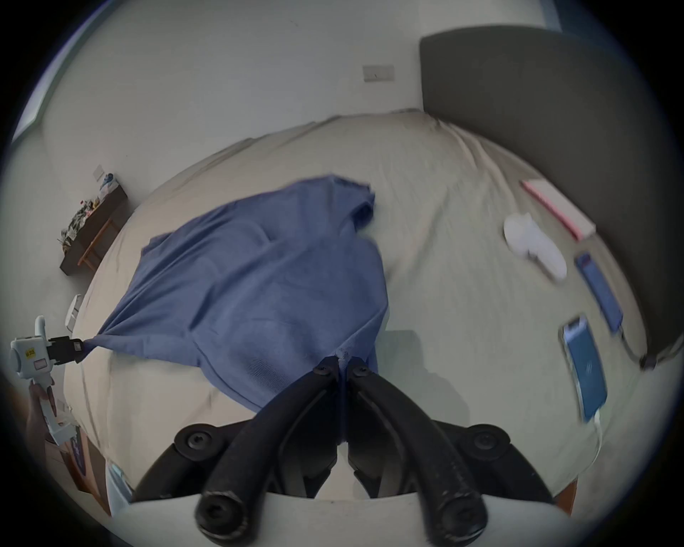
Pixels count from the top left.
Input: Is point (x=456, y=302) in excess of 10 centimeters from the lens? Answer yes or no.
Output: yes
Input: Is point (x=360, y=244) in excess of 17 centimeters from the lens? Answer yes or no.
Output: yes
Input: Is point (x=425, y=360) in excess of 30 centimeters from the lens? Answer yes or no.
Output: no
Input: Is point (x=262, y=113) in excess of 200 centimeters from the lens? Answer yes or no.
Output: no
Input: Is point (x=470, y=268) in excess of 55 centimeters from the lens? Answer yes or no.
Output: no
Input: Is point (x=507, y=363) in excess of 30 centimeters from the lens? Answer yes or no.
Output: no
